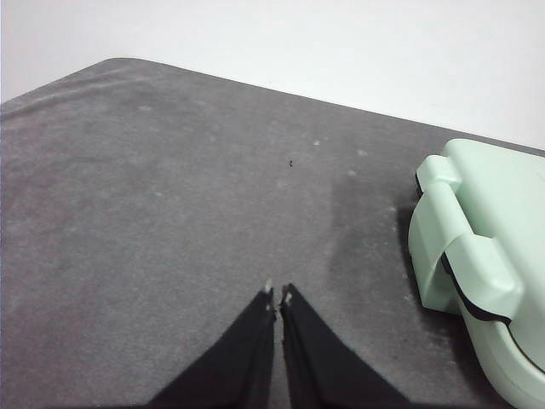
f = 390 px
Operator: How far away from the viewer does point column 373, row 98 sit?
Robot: From the lens, point column 373, row 98 is about 0.691 meters away.
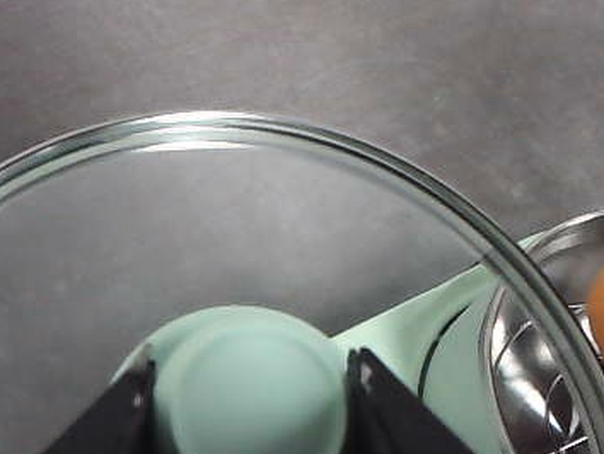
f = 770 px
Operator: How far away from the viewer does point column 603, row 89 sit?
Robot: From the lens, point column 603, row 89 is about 0.557 meters away.
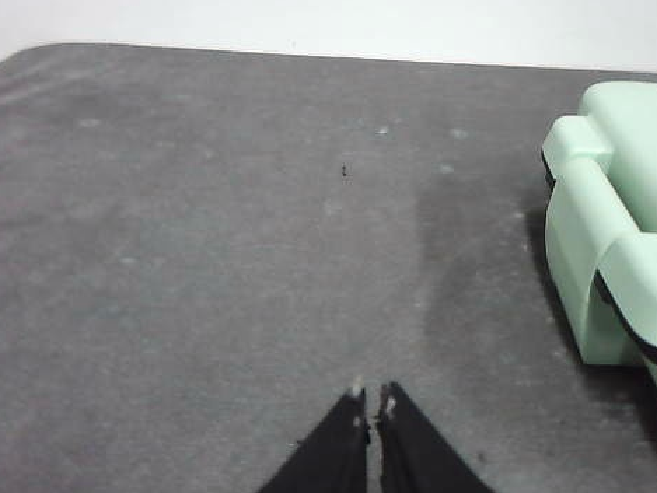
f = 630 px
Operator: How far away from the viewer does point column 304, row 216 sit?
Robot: From the lens, point column 304, row 216 is about 0.414 meters away.
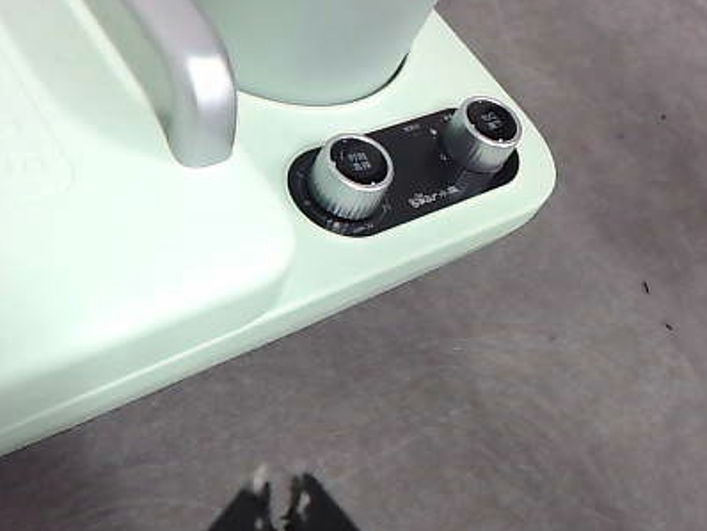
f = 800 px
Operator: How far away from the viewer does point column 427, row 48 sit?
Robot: From the lens, point column 427, row 48 is about 0.444 meters away.
